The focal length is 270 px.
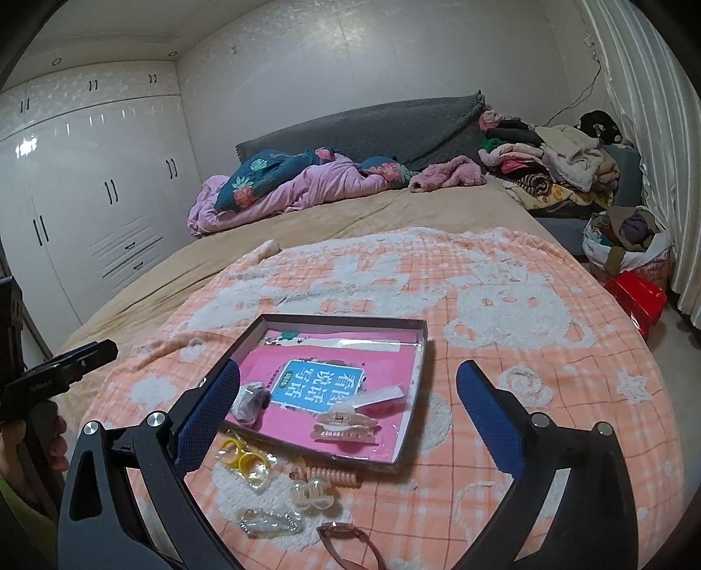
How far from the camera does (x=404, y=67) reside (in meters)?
1.579

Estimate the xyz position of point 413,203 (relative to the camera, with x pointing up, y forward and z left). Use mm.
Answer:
(383, 1149, -296)

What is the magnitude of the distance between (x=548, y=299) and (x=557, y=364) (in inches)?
6.35

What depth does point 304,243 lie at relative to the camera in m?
0.954

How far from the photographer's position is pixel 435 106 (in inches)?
63.82

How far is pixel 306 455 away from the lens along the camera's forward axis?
251mm

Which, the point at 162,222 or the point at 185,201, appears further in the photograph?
the point at 185,201

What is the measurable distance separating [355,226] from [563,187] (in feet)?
4.128

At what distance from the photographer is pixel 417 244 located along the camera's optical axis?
731 mm

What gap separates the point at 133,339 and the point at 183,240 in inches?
87.58

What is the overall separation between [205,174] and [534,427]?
3.309 metres

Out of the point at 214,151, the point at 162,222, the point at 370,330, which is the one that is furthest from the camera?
the point at 214,151

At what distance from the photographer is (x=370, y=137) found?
72.06 inches

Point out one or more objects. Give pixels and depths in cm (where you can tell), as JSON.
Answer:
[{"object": "pearl clip", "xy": [312, 494], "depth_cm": 20.6}, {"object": "coil hair tie", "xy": [327, 476]}]

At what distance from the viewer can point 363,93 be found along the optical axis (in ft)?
5.874

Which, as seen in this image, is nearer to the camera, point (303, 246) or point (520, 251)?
point (520, 251)

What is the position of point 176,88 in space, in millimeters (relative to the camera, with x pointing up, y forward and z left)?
(2329, 1981, 2003)

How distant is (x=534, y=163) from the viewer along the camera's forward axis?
114.0 centimetres
